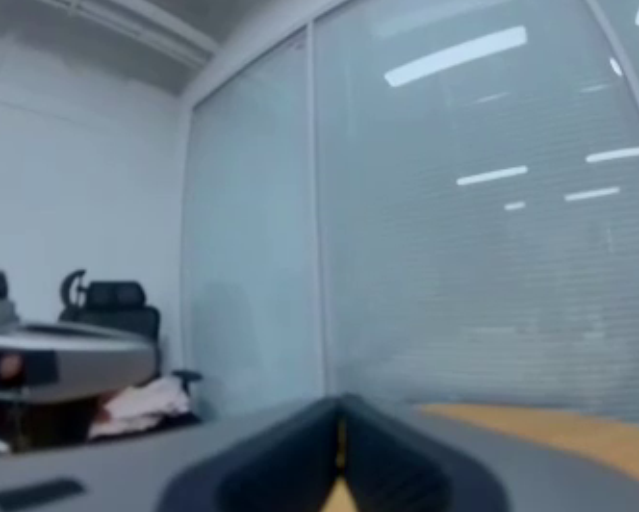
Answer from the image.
Comparing the point at (568, 220) and the point at (76, 172), the smaller distance from the camera belongs to the point at (568, 220).
Comparing the point at (104, 262) and the point at (301, 145), the smaller distance from the camera belongs to the point at (301, 145).
Comparing the point at (603, 172) and the point at (218, 189), the smaller distance from the camera belongs to the point at (603, 172).
Looking through the camera, the point at (482, 355) is about 69.6 cm away.
The point at (76, 172) lies at a distance from the point at (301, 145) of about 141.1 cm.
